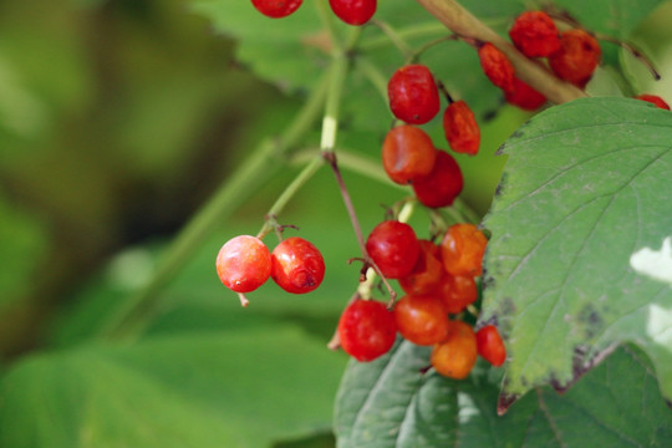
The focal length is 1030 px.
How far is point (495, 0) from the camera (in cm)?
23.2
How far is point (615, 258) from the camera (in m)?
0.161
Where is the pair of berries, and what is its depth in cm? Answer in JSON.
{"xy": [265, 264], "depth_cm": 16.8}
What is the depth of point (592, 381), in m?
0.194
